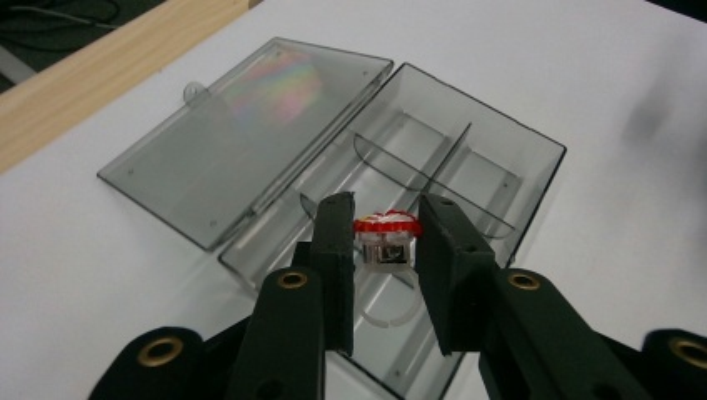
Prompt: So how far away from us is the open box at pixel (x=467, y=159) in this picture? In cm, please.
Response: 27.2 cm.

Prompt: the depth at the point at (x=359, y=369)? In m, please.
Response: 0.197 m.

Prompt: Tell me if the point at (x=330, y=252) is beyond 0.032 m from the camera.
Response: Yes.

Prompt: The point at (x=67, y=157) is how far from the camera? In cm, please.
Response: 25.1 cm.

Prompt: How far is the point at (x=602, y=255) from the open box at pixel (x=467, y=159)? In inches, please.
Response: 4.4 in.

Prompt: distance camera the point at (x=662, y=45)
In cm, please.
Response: 35.2 cm.

